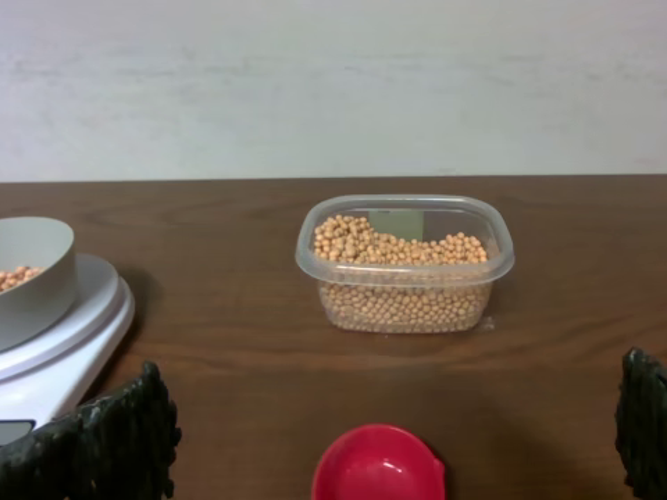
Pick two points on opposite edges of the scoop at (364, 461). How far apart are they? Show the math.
Real span: about 6.0 cm
Edge pixels: (320, 461), (439, 461)
Apparent span = 439 - 320 = 119 px
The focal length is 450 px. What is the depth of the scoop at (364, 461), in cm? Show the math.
Distance = focal length * real span / apparent span = 450 * 6.0 / 119 = 22.7 cm
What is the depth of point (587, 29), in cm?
53.2
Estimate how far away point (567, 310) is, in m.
0.376
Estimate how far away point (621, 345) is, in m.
0.340
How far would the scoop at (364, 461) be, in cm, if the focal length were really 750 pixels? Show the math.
Distance = focal length * real span / apparent span = 750 * 6.0 / 119 = 37.8 cm
